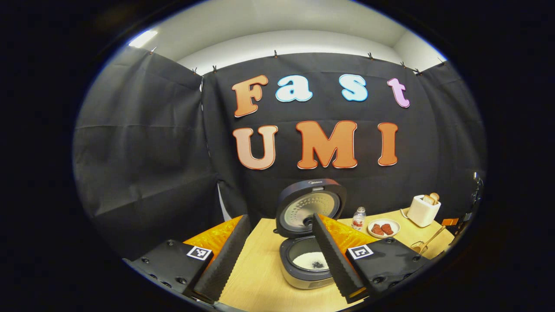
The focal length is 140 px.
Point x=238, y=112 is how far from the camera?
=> 88.7 centimetres
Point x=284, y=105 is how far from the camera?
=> 81.1 centimetres
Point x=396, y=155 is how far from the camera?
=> 66.2 centimetres
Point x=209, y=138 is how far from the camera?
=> 95.6 centimetres
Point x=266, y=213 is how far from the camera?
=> 98.8 centimetres
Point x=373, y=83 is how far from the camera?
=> 64.5 centimetres
